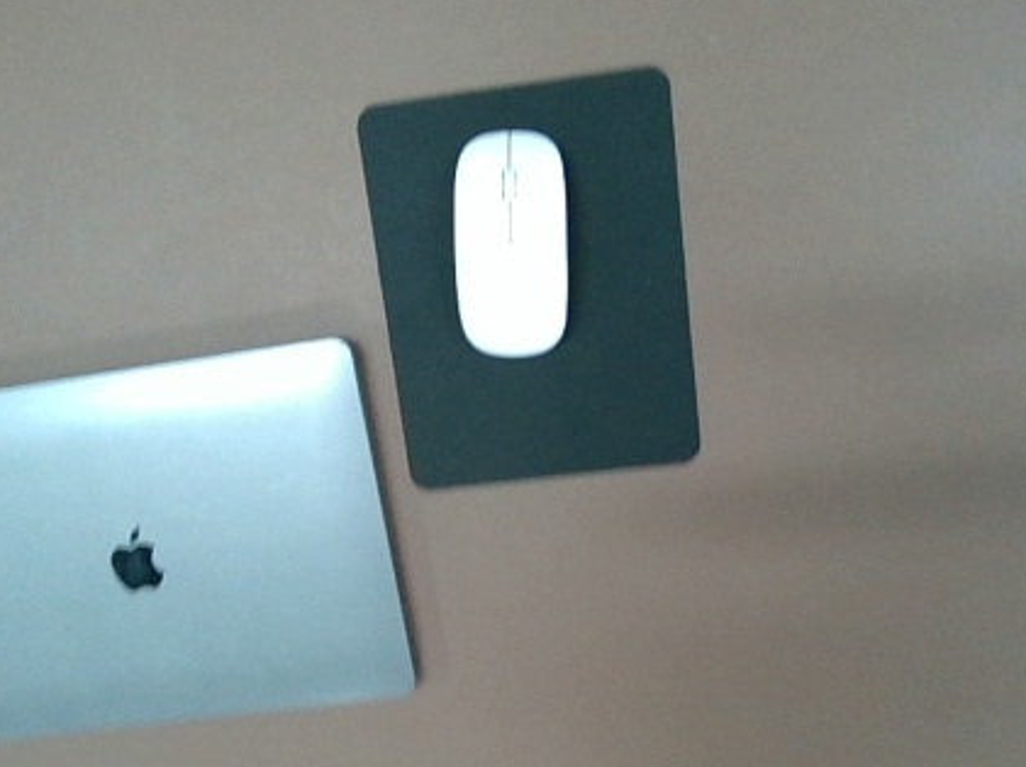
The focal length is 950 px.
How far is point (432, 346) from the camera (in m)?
0.523
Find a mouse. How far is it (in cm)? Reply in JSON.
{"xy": [515, 244], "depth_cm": 48.5}
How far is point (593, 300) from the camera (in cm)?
51.2
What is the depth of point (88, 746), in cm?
59.5
